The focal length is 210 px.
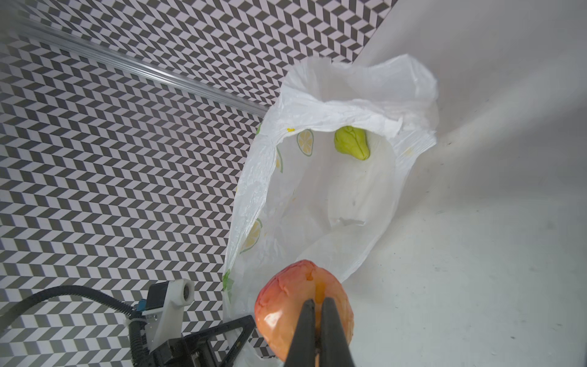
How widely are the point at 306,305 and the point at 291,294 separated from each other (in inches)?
0.51

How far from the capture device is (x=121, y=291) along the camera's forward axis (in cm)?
55.6

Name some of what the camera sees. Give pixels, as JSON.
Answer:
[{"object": "lumpy green fruit", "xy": [352, 143]}]

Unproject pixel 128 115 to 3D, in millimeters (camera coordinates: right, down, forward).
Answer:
(-543, -202, 653)

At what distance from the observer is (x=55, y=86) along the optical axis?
59.3cm

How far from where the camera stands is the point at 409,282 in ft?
0.848

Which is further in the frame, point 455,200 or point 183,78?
point 183,78

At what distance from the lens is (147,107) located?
0.680m

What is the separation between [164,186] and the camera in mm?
651

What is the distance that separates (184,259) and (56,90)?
1.920ft

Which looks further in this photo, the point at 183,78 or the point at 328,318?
the point at 183,78

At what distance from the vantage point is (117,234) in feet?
1.905

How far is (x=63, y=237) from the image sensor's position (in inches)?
21.08

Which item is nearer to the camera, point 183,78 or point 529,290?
point 529,290

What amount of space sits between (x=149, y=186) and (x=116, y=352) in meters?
0.418

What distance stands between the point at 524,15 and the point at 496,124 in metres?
0.104

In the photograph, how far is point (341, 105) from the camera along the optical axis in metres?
0.152

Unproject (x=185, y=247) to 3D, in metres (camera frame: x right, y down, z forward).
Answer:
(-0.354, 0.188, 0.640)
